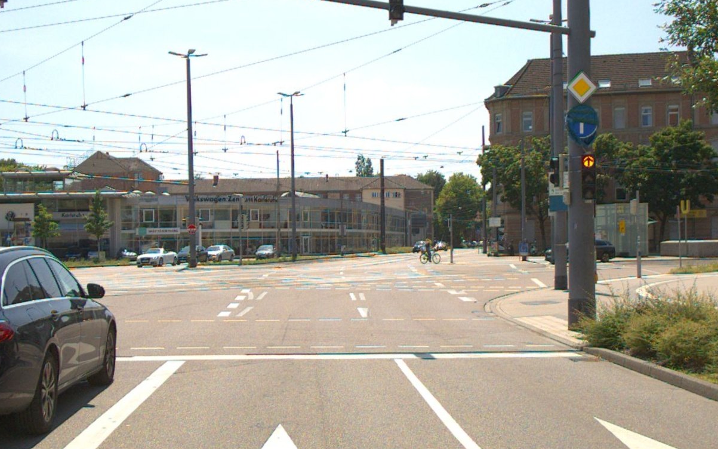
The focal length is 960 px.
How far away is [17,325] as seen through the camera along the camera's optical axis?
281 inches

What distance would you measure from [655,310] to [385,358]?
431 cm

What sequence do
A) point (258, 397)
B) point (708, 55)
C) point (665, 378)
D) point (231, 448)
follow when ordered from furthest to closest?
1. point (665, 378)
2. point (708, 55)
3. point (258, 397)
4. point (231, 448)

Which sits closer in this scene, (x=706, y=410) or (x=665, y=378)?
(x=706, y=410)

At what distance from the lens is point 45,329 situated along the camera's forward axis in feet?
25.2

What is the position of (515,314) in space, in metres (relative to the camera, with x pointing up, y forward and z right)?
(-2.03, 22.89, 3.72)

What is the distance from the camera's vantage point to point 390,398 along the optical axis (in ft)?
33.2

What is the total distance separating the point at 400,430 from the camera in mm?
8238

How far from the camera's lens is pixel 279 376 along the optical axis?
11652 millimetres

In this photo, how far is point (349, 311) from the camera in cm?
2375

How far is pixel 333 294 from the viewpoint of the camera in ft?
98.8

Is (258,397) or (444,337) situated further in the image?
(444,337)

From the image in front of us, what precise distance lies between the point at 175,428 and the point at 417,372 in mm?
4468

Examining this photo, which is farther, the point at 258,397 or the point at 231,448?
the point at 258,397

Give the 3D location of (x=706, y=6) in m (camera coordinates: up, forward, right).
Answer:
(2.34, 11.03, 3.92)

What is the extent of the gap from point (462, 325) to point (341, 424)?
1147 cm

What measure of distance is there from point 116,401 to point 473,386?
4.00 metres

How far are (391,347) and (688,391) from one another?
18.2ft

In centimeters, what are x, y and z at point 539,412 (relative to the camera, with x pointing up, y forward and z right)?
(-171, 915, 171)

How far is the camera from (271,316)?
22225 millimetres

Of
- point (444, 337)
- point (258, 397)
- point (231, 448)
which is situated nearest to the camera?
point (231, 448)

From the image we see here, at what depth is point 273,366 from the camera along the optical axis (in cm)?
1260

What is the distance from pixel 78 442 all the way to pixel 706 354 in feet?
25.4
